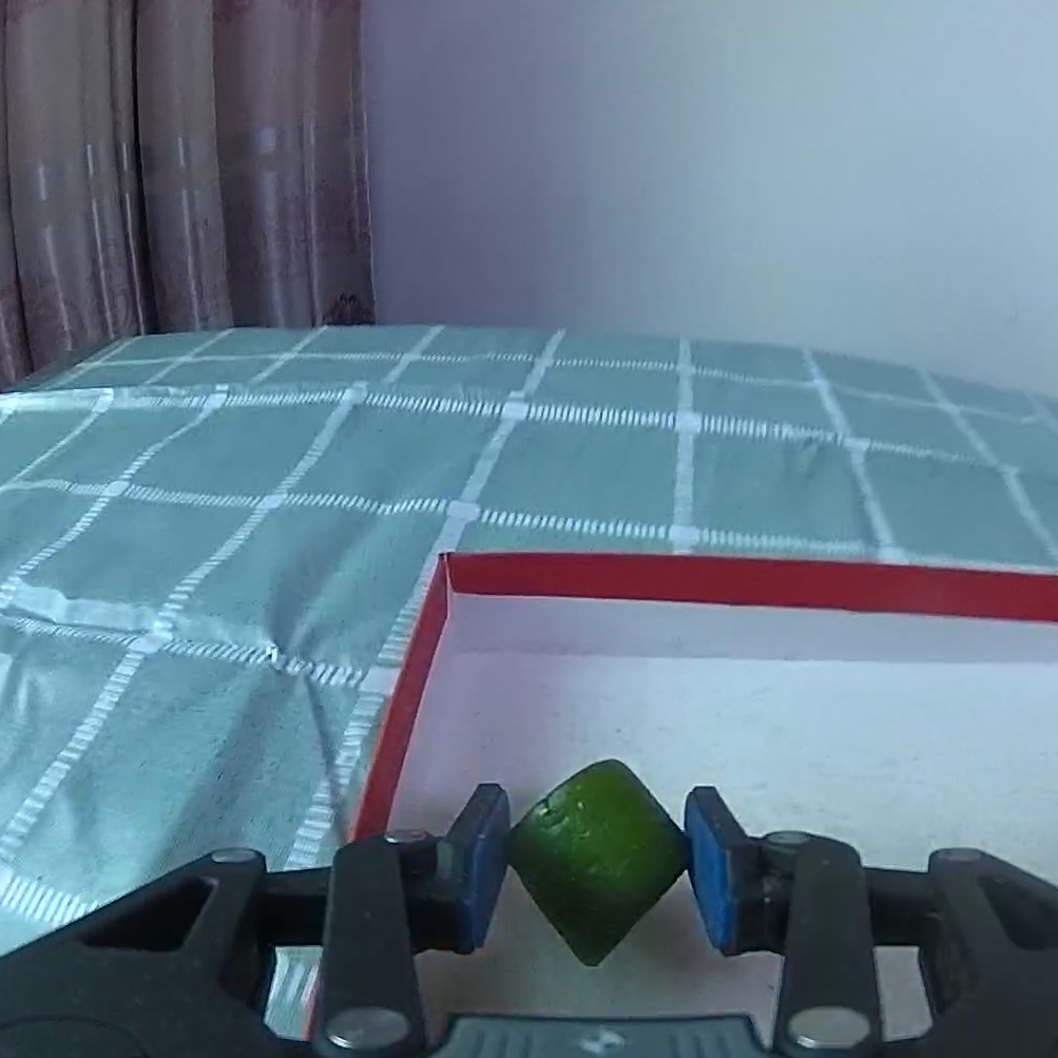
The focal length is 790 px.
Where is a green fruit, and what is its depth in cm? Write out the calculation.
Location: (596, 855)
Opposite edges: (538, 907), (662, 807)
Span in pixels = √((662 − 538)² + (907 − 807)²) = 159 px
Physical span ≈ 2.9 cm
Distance = focal length × physical span / span in pixels = 790 × 2.9 / 159 = 14.4 cm
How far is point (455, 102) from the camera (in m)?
0.97
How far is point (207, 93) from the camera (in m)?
0.71
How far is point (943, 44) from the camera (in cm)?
72.3
